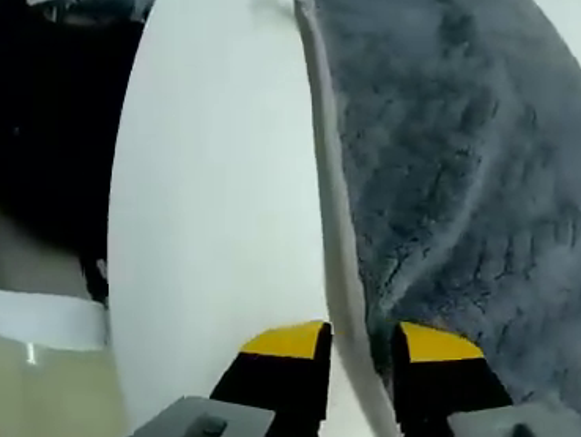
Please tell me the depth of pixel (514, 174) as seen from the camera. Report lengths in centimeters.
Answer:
About 16.9 cm from the camera.
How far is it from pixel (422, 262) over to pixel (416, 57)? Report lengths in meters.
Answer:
I get 0.135 m.
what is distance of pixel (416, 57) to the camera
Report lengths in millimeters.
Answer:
Approximately 186 mm.
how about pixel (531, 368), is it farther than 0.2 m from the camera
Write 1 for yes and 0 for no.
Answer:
0
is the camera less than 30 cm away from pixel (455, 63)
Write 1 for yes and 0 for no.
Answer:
1
